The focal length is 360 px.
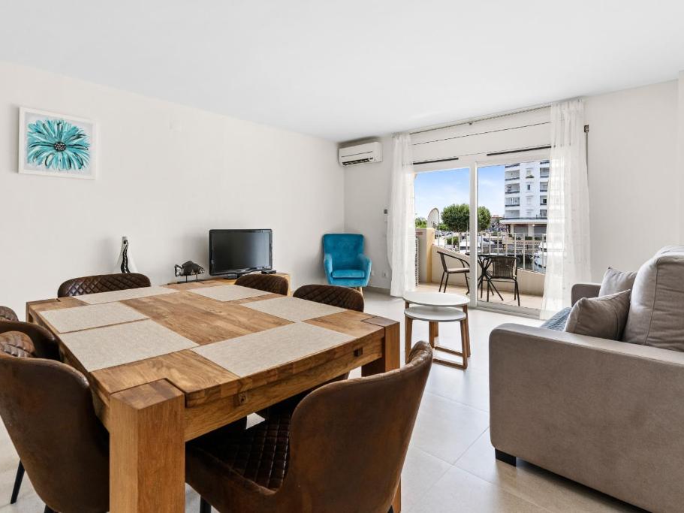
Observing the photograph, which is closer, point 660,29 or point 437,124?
point 660,29

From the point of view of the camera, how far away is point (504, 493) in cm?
152

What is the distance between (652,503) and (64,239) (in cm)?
442

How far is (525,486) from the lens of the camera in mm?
1563

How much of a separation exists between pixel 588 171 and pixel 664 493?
3.57 m

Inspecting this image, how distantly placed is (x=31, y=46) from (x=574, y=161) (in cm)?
514

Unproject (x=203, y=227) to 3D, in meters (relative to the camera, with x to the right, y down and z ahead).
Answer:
(-1.71, -0.36, 4.42)

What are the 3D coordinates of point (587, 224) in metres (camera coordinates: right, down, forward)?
(2.63, -0.34, 3.92)

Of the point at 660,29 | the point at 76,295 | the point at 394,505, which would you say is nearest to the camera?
the point at 394,505

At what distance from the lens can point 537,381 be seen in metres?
1.57

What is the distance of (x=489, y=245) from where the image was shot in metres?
4.92

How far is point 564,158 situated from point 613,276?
2078 millimetres

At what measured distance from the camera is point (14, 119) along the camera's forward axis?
3.10 metres

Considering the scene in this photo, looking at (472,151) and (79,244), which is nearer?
(79,244)

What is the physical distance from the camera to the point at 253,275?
7.80 feet

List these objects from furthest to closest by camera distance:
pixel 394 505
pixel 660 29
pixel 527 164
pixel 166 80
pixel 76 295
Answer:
pixel 527 164 → pixel 166 80 → pixel 660 29 → pixel 76 295 → pixel 394 505

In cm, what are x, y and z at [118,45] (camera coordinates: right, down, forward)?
(-174, -164, 279)

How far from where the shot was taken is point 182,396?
0.73 metres

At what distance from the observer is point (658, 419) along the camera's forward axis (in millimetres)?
1310

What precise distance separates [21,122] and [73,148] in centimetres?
40

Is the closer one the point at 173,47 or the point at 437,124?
the point at 173,47

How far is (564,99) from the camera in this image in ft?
13.3

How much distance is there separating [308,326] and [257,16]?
2252 millimetres
